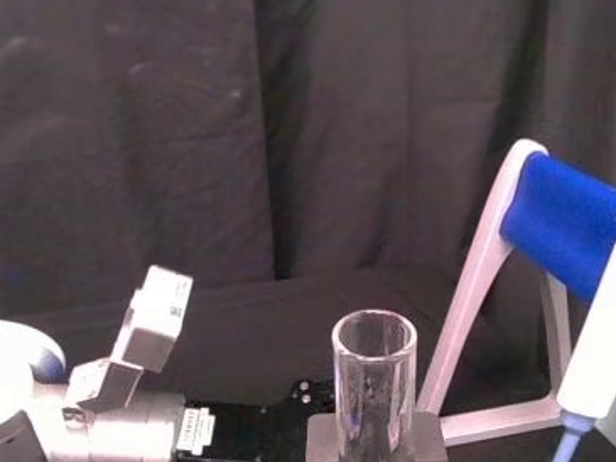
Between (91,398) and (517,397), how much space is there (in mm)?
432

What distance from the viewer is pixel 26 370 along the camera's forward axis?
42.8cm

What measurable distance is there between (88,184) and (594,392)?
1.976 feet

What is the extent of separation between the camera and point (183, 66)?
745 mm

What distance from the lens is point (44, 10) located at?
69.2cm

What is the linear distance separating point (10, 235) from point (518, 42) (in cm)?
65.2

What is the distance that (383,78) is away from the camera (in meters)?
0.807

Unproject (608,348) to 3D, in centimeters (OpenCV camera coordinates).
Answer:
(16.5, 6.5, 36.1)

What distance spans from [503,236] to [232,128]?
1.270ft

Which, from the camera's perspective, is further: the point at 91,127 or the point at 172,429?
the point at 91,127

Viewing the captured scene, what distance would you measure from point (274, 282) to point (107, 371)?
1.696 feet

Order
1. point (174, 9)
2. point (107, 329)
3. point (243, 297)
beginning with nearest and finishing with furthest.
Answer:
point (174, 9) → point (107, 329) → point (243, 297)

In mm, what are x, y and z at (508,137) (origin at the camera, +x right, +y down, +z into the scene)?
(263, -123, 864)

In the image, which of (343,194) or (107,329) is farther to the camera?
(343,194)

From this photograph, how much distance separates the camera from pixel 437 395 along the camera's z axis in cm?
57.0

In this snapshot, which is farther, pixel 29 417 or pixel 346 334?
pixel 29 417

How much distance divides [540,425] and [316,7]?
50.5 cm

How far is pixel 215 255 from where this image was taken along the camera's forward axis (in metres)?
0.856

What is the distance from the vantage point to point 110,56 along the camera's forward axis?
72.4 centimetres

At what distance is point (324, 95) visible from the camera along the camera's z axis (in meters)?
0.805

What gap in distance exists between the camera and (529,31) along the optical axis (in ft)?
2.634

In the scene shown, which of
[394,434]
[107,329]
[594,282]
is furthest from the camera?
[107,329]

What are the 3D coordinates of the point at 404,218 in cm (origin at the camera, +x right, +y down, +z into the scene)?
(13.1, -1.7, 90.0)
